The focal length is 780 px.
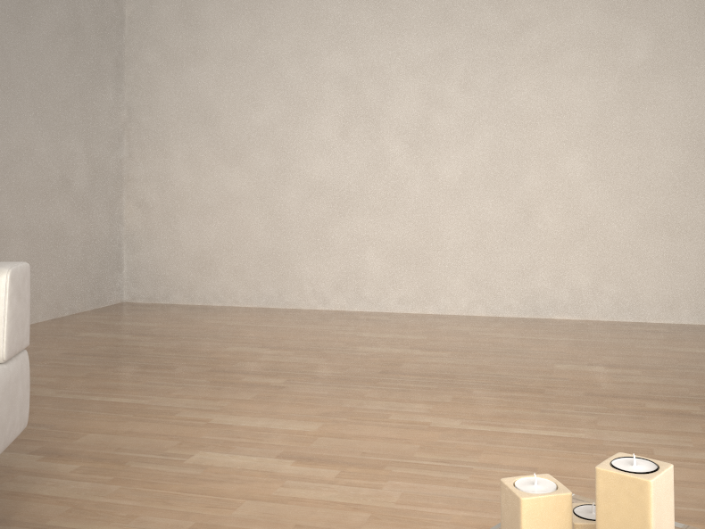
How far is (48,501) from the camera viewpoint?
200 centimetres

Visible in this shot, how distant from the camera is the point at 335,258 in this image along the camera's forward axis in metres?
4.81

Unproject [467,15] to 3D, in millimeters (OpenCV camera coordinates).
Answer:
(670, -1453, 4414)

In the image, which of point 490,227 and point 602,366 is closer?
point 602,366

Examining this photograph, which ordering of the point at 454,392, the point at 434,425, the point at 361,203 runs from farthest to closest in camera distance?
the point at 361,203
the point at 454,392
the point at 434,425

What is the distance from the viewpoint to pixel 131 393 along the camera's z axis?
117 inches

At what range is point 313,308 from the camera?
489 centimetres

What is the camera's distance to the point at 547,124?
14.2 ft

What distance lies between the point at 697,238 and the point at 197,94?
314cm

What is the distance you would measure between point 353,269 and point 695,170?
6.68ft

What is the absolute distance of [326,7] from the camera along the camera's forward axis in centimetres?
468

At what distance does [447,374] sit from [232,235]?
2242 mm

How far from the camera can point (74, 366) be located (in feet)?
11.3

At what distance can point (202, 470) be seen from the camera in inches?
85.9

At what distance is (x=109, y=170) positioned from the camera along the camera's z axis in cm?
507

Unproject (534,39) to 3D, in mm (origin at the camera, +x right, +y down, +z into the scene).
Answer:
(1043, -1280, 4307)

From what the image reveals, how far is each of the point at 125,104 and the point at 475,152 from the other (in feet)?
7.76

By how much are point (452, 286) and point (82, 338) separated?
6.63 feet

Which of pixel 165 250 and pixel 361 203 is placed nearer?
pixel 361 203

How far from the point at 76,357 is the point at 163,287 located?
161cm

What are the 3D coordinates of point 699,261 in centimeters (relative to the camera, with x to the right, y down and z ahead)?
(187, -1, 416)

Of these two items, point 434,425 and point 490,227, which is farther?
point 490,227

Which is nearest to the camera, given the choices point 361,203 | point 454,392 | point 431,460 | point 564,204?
point 431,460
